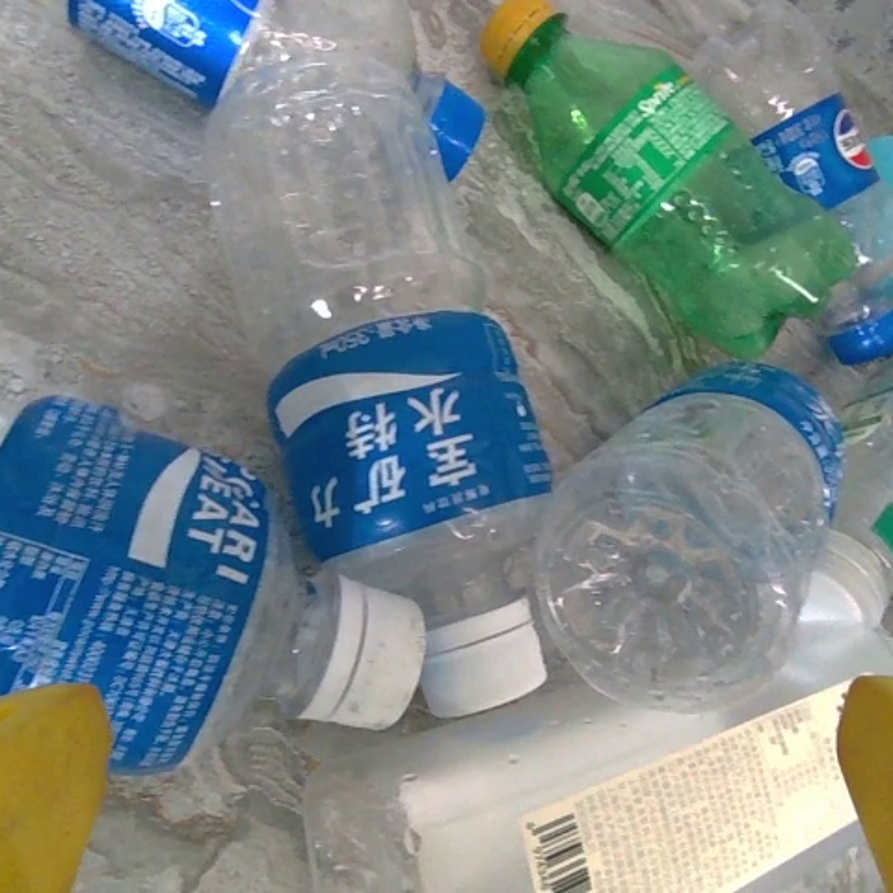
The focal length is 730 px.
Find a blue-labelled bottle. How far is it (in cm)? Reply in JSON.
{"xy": [399, 399], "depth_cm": 15.6}
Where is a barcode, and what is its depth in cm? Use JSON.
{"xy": [559, 836], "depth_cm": 14.6}
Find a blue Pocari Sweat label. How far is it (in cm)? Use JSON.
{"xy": [105, 557], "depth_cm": 11.6}
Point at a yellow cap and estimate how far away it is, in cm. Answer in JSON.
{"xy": [514, 28], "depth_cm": 26.5}
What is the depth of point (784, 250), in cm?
25.0
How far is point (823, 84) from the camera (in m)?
0.298
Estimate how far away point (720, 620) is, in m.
0.153
